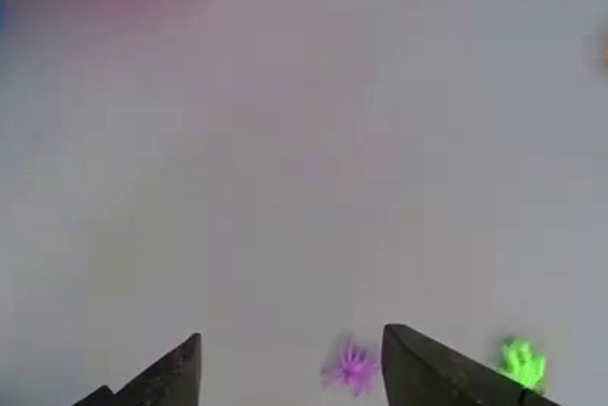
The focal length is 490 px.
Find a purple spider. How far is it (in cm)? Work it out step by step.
Pixel: (353, 370)
Edges: (345, 383), (365, 344)
Size in pixels = sqrt((365 - 345)^2 + (383 - 344)^2) = 44 px
Actual size: about 2.3 cm
Distance = focal length * actual size / size in pixels = 490 * 2.3 / 44 = 25.6 cm
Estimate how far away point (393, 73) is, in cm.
21.9
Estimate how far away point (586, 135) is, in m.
0.232
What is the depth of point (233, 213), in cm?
22.9
